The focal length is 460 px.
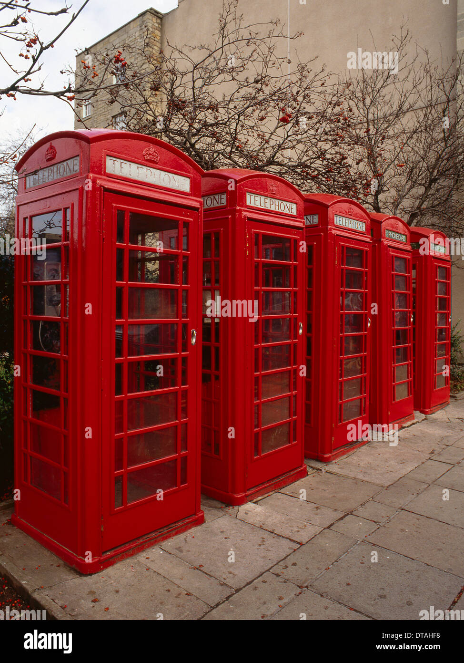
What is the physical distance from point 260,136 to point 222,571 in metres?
5.96

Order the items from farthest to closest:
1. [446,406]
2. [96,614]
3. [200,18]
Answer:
1. [200,18]
2. [446,406]
3. [96,614]

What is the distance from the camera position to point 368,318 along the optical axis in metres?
5.80

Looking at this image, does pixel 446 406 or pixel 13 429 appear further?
pixel 446 406

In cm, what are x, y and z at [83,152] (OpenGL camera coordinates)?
(-93, 112, -291)

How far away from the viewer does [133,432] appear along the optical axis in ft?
10.4

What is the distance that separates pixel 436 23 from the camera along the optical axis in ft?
33.0

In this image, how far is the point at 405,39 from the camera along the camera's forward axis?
1020 cm

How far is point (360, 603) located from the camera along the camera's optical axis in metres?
2.75

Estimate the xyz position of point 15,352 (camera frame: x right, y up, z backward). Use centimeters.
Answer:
(-167, -16, -356)

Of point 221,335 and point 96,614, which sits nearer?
point 96,614

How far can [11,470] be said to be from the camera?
4.32 metres

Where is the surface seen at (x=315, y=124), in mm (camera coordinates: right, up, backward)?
(1336, 3318, -7441)

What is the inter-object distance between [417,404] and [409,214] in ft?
16.2

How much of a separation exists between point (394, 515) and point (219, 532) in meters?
1.51

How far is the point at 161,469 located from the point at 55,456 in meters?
0.75

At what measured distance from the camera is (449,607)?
273 cm

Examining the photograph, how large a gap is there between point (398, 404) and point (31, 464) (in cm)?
495

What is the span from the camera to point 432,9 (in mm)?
10086

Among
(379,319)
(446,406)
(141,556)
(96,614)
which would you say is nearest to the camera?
(96,614)

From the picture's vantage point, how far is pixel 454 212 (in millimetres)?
9914

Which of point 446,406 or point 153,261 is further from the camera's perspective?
point 446,406

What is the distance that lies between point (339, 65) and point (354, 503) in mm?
10838
